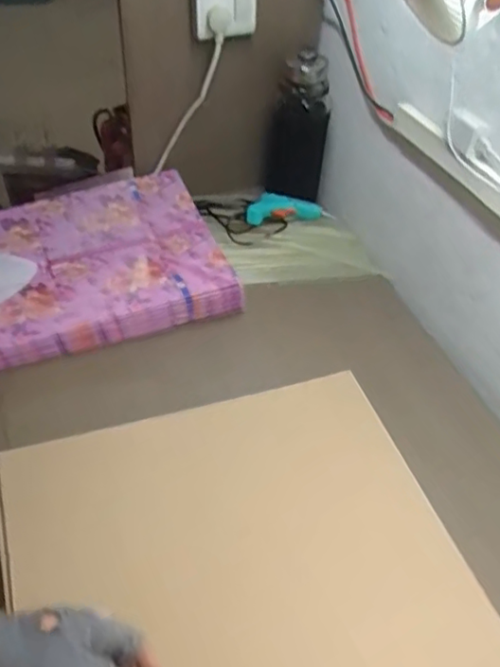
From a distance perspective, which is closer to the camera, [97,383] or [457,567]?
[457,567]

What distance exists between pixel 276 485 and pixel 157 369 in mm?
245

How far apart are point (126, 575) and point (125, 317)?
315mm

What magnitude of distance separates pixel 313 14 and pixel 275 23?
2.90 inches

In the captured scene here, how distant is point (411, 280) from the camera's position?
0.847m

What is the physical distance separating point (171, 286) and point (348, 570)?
414 mm

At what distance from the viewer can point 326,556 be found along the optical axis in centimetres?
62.3

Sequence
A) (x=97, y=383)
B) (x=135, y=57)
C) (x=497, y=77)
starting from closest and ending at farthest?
(x=497, y=77), (x=97, y=383), (x=135, y=57)

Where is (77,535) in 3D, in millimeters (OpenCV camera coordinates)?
(-177, 207, 619)

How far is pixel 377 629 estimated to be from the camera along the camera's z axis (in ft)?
1.955

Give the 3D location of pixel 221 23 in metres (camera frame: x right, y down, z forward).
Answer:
(-0.040, -0.424, 0.841)

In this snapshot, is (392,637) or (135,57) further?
(135,57)

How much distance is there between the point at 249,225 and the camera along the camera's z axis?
94.4 cm

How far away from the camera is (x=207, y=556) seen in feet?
2.075

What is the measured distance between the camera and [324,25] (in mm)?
931

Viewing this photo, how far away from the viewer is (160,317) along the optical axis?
797 millimetres

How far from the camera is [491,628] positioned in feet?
1.877

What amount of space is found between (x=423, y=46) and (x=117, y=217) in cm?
46.3

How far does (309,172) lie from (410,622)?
0.690 meters

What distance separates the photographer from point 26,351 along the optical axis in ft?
2.461

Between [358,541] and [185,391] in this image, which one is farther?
[185,391]

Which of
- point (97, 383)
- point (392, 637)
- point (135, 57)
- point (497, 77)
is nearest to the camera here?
point (392, 637)

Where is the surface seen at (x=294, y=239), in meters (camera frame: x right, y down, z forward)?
(0.068, -0.145, 0.953)
